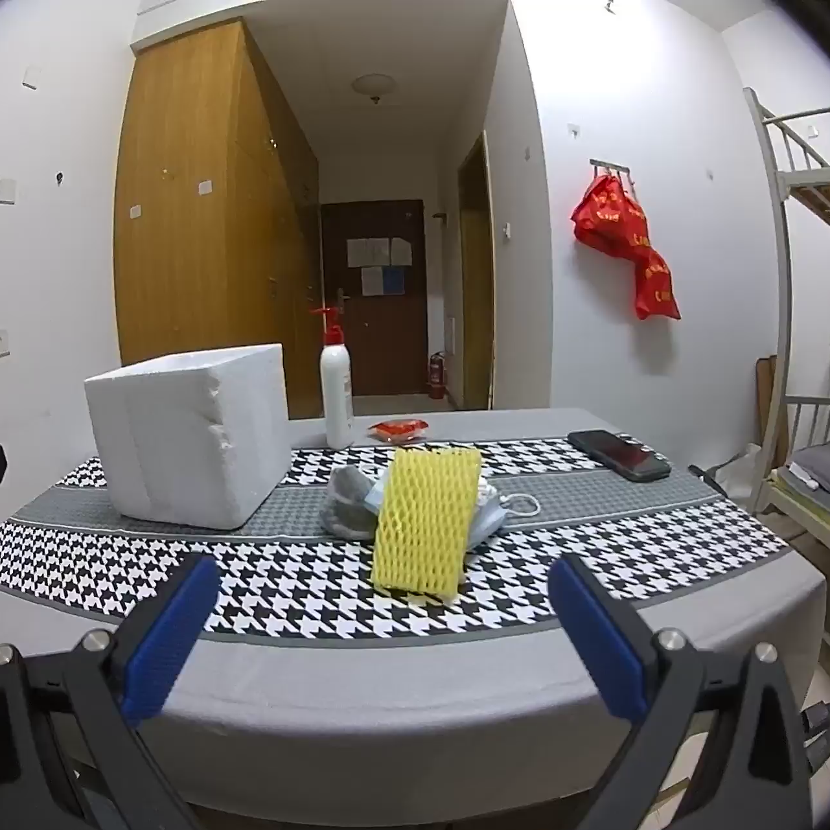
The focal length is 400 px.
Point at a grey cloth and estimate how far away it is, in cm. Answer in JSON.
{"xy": [343, 516], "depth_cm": 34.5}
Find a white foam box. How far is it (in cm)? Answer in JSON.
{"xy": [188, 431], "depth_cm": 32.9}
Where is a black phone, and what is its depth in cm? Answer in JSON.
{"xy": [602, 446], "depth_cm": 49.6}
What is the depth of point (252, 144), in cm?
148.1
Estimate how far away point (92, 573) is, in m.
0.280
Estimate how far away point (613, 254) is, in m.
1.225
